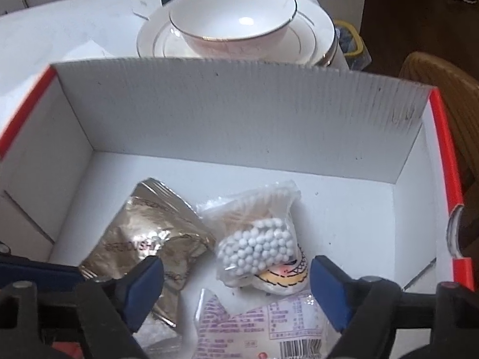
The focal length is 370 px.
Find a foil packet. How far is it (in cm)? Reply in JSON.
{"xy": [155, 222], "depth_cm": 23.7}
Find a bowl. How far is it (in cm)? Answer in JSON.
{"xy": [239, 18], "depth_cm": 33.6}
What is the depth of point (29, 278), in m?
0.15
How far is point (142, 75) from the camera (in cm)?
24.4
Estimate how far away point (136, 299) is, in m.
0.11
